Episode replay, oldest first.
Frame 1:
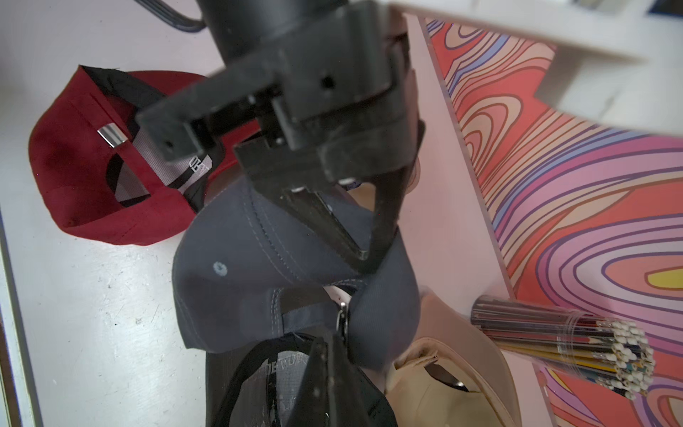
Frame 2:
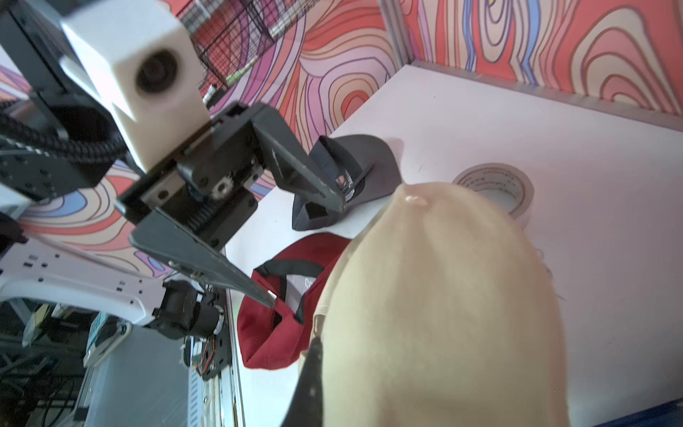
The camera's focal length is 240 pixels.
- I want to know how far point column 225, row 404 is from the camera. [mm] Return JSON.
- {"answer_mm": 426}
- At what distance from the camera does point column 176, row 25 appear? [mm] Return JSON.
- {"answer_mm": 99}
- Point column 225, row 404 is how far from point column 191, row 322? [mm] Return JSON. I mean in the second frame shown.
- {"answer_mm": 156}
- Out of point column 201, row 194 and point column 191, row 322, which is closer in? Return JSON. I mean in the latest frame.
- {"answer": "point column 201, row 194"}
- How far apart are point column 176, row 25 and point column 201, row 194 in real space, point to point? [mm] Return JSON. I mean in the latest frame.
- {"answer_mm": 103}
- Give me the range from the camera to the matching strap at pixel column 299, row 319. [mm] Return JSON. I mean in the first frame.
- {"answer_mm": 167}
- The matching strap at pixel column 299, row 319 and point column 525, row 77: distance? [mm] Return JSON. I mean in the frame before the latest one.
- {"answer_mm": 521}
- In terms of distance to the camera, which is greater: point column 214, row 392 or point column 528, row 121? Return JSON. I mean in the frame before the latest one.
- {"answer": "point column 528, row 121"}
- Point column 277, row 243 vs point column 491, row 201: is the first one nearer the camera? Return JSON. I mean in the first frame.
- {"answer": true}
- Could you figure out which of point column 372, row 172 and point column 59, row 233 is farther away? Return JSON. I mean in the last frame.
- {"answer": "point column 59, row 233"}
